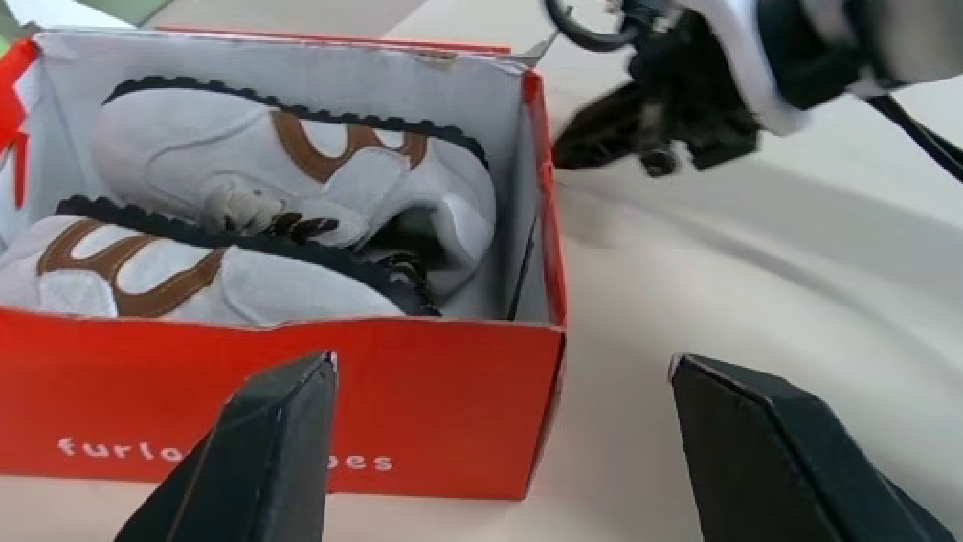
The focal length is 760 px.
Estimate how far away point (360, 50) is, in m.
0.28
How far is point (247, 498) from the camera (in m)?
0.07
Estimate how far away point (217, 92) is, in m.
0.27
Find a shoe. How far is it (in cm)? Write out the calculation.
Location: (207, 154)
Endpoints: (102, 111), (493, 224)
Size in pixels = √((493 - 102)² + (224 - 111)²) = 407 px
True size ≈ 14.6 cm
Distance from the camera = focal length × true size / size in pixels = 760 × 14.6 / 407 = 27.3 cm
